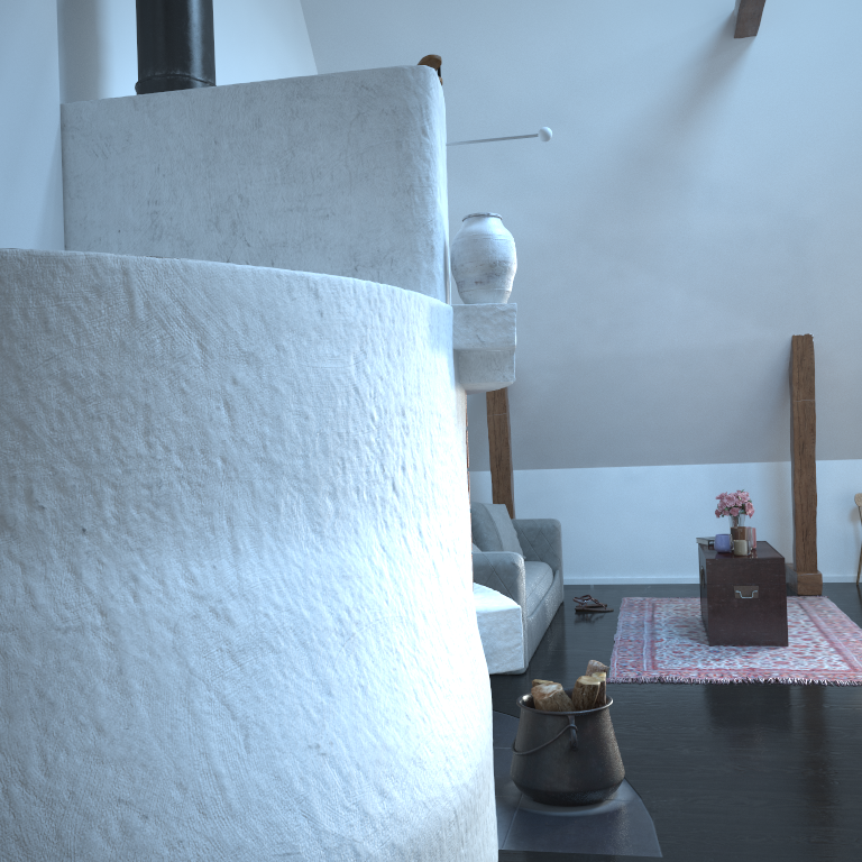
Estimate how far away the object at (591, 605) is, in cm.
686.2
